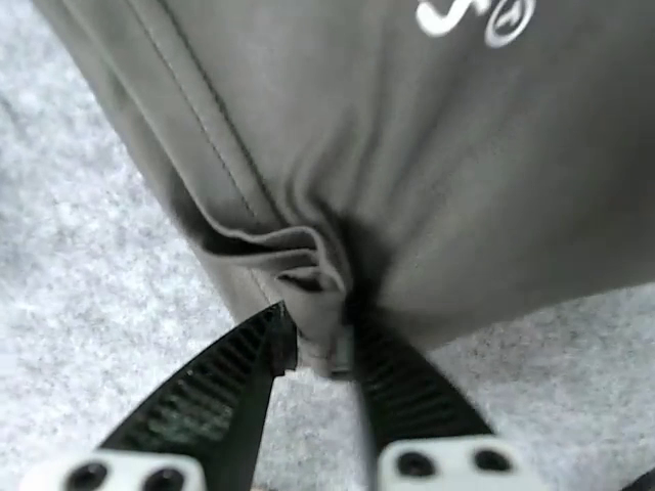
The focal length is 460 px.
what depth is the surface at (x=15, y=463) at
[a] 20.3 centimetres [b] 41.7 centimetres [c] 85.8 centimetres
a
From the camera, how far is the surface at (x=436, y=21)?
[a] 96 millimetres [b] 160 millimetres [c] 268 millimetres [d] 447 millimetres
a
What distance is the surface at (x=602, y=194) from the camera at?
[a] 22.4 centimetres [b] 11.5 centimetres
b
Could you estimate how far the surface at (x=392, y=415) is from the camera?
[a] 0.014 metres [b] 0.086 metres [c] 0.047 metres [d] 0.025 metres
b
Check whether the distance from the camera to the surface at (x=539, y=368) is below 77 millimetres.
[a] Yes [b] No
b
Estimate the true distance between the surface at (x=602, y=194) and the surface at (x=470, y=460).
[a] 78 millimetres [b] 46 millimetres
a
